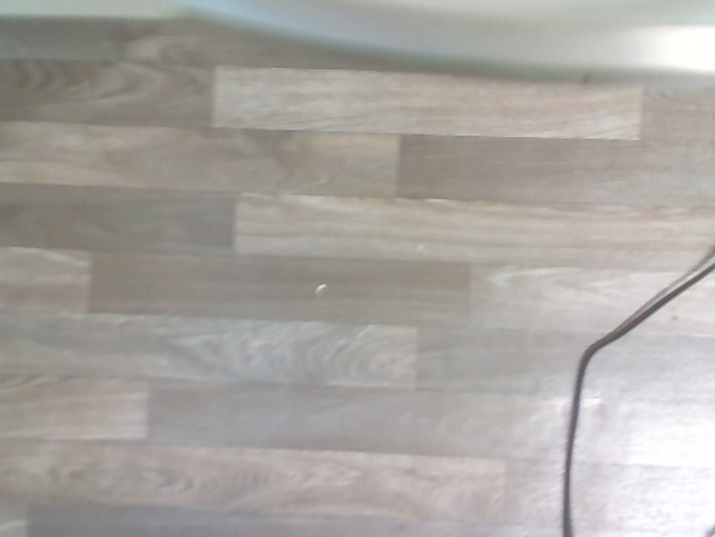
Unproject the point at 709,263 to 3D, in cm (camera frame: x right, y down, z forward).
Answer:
(35.4, -0.5, 88.9)

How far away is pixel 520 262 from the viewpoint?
897 mm

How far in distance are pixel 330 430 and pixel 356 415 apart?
0.102ft

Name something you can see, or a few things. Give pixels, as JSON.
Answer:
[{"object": "blurred handle", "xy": [468, 36]}]

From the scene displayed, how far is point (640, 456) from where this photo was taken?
34.90 inches

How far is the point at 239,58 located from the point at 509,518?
54.8 centimetres

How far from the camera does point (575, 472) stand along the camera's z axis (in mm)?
888

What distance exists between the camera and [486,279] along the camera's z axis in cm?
89.8

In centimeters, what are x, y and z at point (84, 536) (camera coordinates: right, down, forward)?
(-28.0, 27.5, 90.4)

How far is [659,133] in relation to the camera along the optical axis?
0.895m

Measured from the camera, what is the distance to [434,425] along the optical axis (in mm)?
895

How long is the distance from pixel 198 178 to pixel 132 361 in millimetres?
202

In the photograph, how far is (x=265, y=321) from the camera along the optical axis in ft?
2.970

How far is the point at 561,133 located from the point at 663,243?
5.97 inches

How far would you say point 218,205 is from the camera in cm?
91.1
